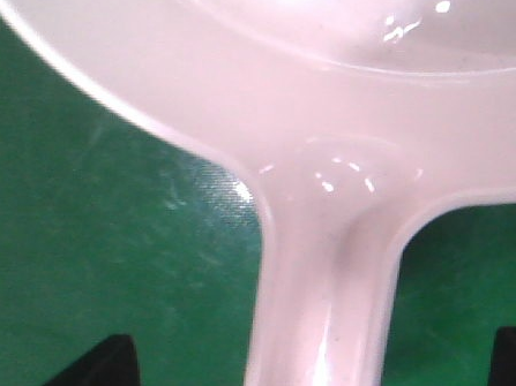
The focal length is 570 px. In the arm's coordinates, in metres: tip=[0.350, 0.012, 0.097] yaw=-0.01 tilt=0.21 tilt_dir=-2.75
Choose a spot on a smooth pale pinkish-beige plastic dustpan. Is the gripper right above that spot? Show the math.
Smooth pale pinkish-beige plastic dustpan: at (373, 105)
Spot straight below the gripper: (315, 369)
Offset right in the picture: about 0.006 m
Offset up in the picture: about 0.045 m
Picture right, in the arm's axes = (cos(yaw), sin(yaw)) = (cos(-0.01), sin(-0.01)) = (1.000, -0.010)
Picture up, in the arm's axes = (-sin(yaw), cos(yaw)) = (0.010, 1.000)
Move = offset right * picture right + offset up * picture up = 0.006 * (1.000, -0.010) + 0.045 * (0.010, 1.000) = (0.006, 0.045) m
Target = tip + move = (0.350, 0.012) + (0.006, 0.045) = (0.356, 0.057) m
Distance to move = sqrt(0.006^2 + 0.045^2) = 0.045 m
Lined up (within 0.02 m)? 0.045 >= 0.02, so no
